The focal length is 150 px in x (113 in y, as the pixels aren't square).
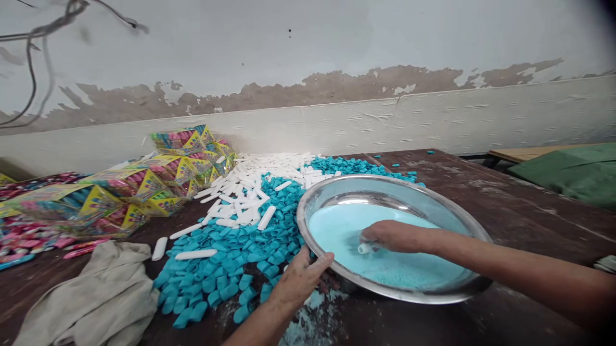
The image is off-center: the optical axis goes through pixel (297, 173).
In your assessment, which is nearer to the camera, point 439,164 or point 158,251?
point 158,251

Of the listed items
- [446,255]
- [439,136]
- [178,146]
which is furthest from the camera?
[439,136]

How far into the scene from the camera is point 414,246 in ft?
0.776

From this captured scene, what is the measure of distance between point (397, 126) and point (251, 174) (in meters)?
0.880

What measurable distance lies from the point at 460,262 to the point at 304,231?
23.6 centimetres

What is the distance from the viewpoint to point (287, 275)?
0.231 m

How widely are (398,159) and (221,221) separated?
93.1cm

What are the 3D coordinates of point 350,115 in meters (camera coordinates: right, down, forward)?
(0.281, -0.410, 0.798)

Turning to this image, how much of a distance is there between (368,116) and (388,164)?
0.356 metres

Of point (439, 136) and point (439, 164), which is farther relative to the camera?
point (439, 136)

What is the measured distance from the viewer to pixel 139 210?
1.779 ft

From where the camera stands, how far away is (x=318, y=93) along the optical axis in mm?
720

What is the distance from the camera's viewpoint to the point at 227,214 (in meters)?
0.488

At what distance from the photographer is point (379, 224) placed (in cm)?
29.0

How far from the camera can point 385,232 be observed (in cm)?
26.7

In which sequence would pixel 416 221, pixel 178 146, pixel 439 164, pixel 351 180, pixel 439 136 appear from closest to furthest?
pixel 416 221 < pixel 351 180 < pixel 178 146 < pixel 439 164 < pixel 439 136

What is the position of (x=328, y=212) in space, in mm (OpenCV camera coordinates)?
(90, 151, 437)

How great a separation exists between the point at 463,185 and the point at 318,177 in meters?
0.566

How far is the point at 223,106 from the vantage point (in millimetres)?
752

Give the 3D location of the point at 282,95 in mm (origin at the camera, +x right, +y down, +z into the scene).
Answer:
(-75, -500, 722)

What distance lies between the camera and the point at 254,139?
0.873m

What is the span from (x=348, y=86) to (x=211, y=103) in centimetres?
66.5

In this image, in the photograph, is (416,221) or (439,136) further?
(439,136)
